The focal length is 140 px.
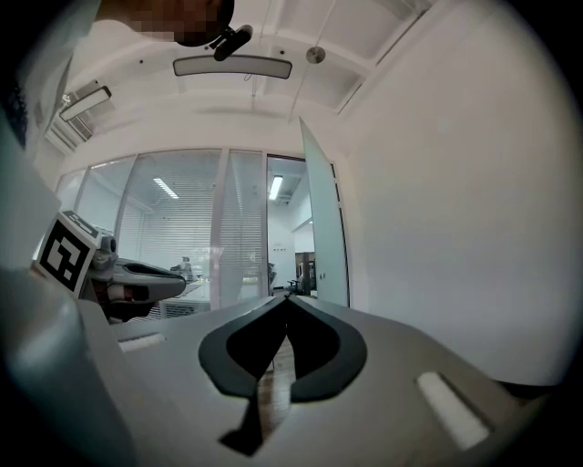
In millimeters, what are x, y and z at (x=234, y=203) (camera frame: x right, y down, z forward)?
(-509, -218, 1160)

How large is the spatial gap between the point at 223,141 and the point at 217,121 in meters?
0.369

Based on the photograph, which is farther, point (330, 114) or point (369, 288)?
point (330, 114)

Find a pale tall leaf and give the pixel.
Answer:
[324, 246]

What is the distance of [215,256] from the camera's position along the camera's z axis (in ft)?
3.331

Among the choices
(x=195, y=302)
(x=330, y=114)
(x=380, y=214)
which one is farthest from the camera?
(x=330, y=114)

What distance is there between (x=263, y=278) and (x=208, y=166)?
3.842 ft

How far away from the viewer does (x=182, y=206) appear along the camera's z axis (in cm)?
100.9

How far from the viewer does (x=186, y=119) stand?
3.790ft

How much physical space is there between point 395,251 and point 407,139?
107.3cm

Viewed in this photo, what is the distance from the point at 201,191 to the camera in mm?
1086

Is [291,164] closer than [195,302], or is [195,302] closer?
[195,302]

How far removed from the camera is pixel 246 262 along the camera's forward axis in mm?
1090

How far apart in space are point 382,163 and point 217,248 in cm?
178.8

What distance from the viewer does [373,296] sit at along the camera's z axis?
1279mm

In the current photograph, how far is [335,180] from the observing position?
155.7cm

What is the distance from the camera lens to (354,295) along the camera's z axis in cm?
129.6

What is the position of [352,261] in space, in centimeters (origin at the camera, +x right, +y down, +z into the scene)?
(65.2, 35.1, 137.8)
